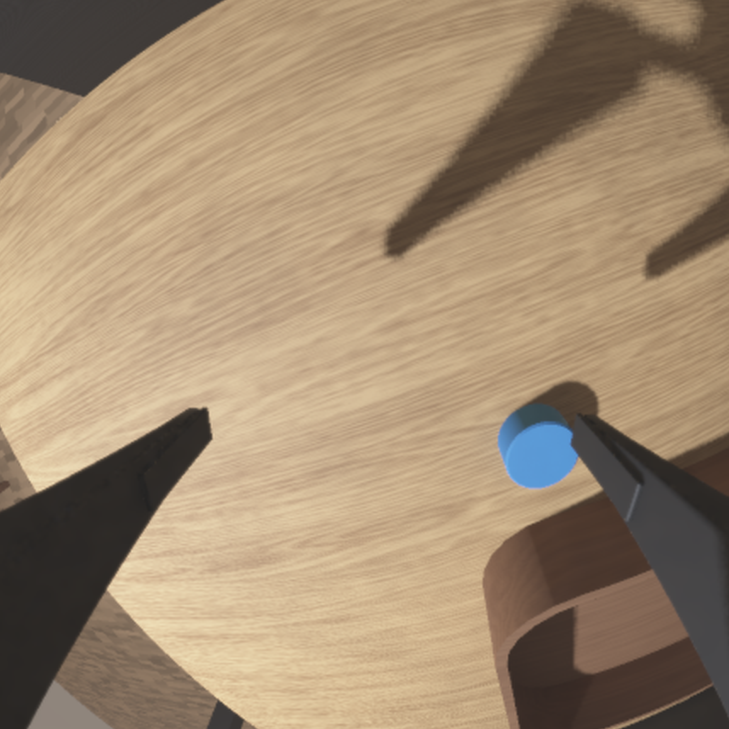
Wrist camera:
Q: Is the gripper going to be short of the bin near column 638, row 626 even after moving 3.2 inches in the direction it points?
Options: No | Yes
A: No
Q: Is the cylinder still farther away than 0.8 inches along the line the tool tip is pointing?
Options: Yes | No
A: Yes
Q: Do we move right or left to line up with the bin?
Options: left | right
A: right
